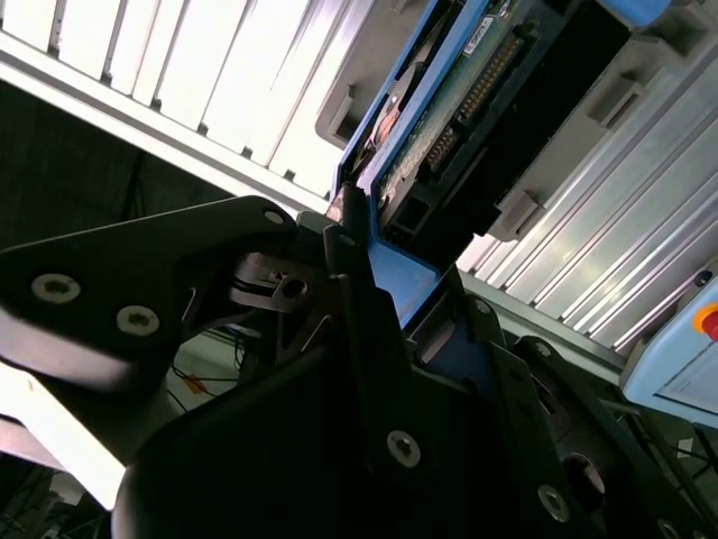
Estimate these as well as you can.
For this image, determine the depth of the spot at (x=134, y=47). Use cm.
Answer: Its depth is about 33.3 cm.
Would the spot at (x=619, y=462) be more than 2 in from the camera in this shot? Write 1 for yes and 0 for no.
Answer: 1
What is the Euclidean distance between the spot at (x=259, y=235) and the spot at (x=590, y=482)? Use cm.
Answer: Straight line: 9.2 cm.
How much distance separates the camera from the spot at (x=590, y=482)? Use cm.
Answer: Close to 9.8 cm.
